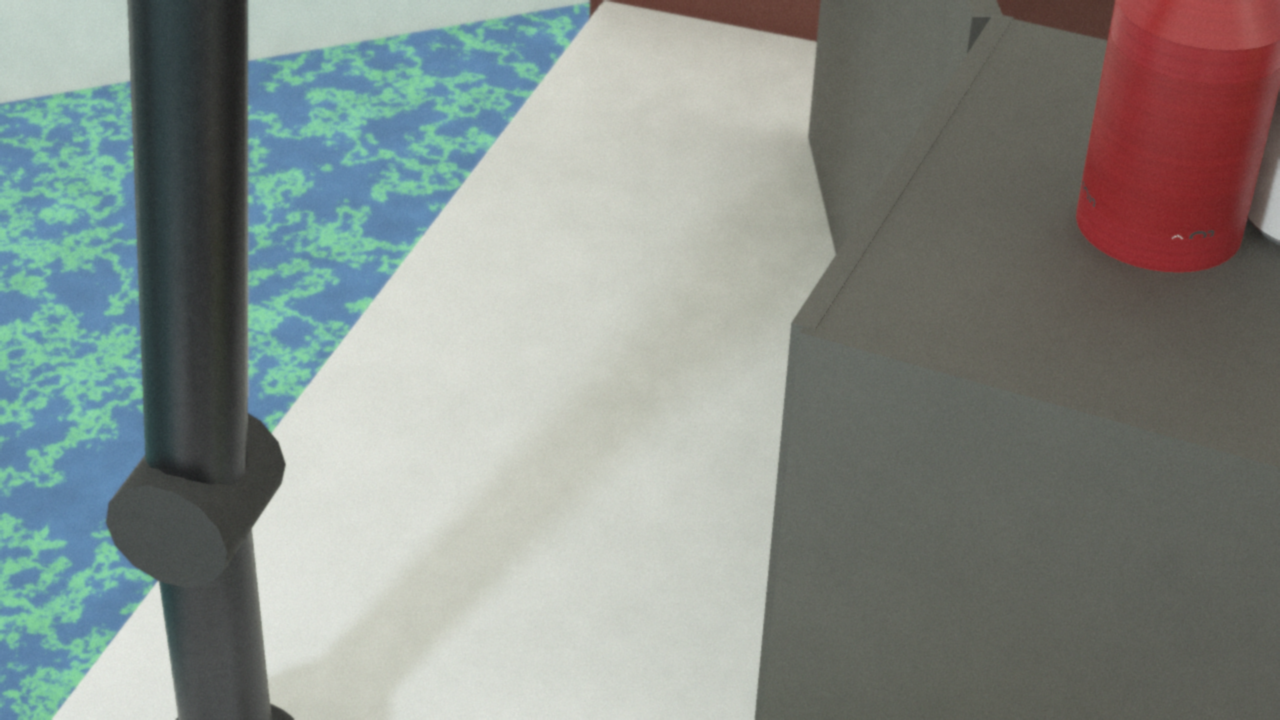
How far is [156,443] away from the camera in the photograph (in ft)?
2.745

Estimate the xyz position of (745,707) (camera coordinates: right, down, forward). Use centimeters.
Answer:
(5.1, 16.7, 104.1)

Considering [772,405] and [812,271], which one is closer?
[772,405]

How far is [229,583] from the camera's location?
2.894 ft

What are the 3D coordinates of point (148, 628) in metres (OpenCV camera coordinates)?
(-0.243, 0.133, 1.071)

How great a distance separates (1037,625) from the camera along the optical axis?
2.617ft

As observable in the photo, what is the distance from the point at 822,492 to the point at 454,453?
41.6 cm

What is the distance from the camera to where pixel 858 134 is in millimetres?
1255

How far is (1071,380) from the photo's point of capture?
0.750 metres

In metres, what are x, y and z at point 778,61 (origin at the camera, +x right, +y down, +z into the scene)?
(0.099, -0.212, 1.539)

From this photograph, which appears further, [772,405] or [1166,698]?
[772,405]

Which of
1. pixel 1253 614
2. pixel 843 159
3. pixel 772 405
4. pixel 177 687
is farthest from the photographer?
pixel 843 159

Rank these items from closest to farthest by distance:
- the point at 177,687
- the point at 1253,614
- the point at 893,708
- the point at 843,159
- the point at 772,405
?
the point at 1253,614 < the point at 893,708 < the point at 177,687 < the point at 772,405 < the point at 843,159

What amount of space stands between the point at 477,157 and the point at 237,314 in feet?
6.934

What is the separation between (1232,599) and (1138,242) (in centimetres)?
13.7

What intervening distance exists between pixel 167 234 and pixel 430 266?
557 millimetres

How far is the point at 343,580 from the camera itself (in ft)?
3.616

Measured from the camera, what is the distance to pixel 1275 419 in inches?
28.98

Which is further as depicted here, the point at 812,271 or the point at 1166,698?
the point at 812,271

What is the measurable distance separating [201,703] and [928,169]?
0.379m

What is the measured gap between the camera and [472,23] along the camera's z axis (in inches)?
125.74

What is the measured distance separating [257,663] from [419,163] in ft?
6.583

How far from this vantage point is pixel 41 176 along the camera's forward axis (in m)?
2.831
